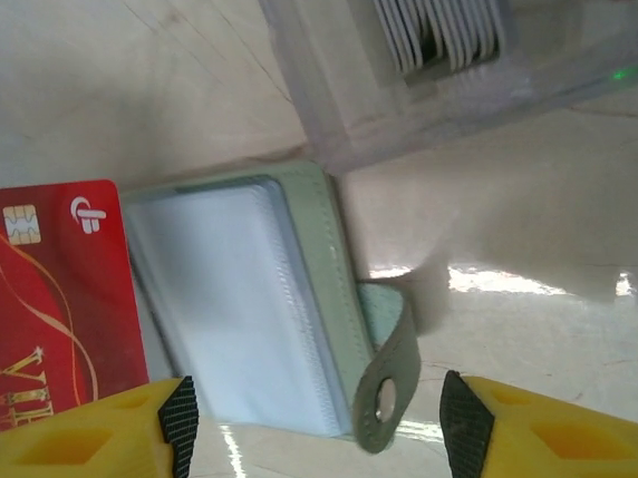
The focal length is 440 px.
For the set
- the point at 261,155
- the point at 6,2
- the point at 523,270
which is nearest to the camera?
the point at 523,270

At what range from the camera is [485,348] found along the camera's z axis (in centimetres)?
12.8

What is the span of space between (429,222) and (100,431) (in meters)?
0.09

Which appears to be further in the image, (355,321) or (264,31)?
(355,321)

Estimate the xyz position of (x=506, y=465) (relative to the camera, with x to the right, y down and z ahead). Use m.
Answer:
(0.027, 0.033, 0.064)

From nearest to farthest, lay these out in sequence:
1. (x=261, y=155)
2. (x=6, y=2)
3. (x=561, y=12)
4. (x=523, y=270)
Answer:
1. (x=561, y=12)
2. (x=523, y=270)
3. (x=261, y=155)
4. (x=6, y=2)

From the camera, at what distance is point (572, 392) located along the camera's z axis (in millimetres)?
122

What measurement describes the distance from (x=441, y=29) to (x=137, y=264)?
5.69 inches

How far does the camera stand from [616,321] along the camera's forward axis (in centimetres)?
10.9

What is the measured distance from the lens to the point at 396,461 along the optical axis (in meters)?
0.16

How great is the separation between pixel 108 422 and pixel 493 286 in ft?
0.32

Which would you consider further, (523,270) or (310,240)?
(310,240)

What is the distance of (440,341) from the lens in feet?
0.44

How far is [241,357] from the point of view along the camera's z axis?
175mm

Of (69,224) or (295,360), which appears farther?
(295,360)

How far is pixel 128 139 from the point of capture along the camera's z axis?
156 millimetres

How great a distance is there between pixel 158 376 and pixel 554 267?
176 millimetres

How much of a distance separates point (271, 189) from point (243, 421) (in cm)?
11.2

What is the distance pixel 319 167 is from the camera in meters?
0.13

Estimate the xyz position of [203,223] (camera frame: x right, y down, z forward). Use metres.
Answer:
(-0.041, -0.006, 0.155)

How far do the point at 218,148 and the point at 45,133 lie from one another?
0.09 m

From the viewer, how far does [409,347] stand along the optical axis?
121 mm

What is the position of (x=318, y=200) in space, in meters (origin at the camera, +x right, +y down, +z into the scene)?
(0.000, -0.012, 0.132)
